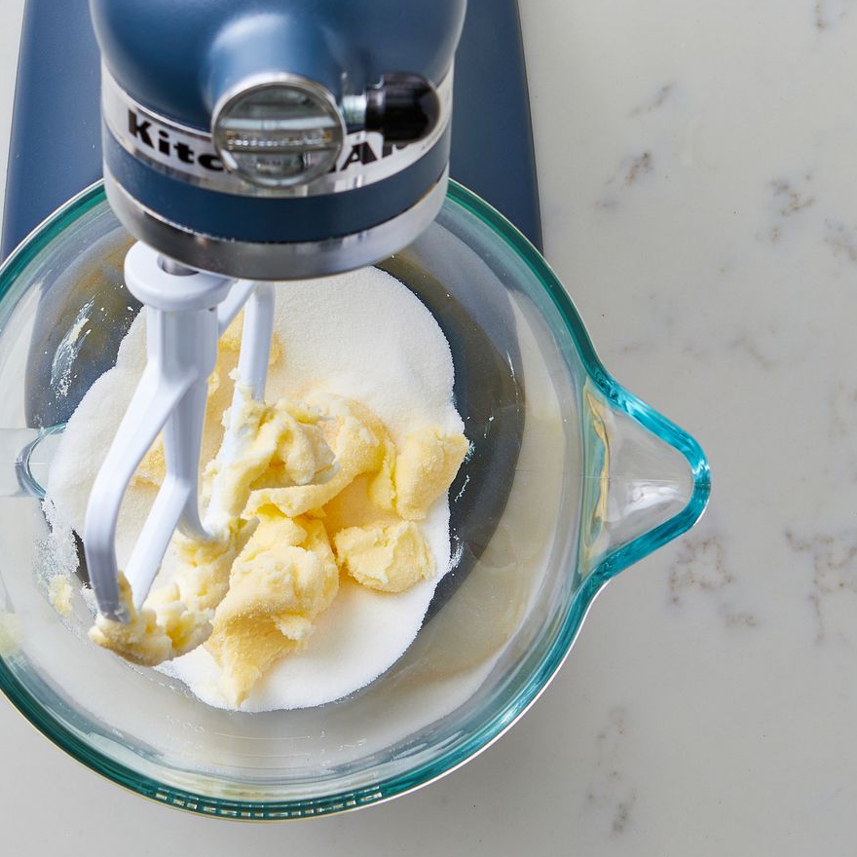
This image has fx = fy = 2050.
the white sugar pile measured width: 14.0 cm
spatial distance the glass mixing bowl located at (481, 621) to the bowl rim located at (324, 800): 8.6 cm
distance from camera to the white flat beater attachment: 60.6 cm
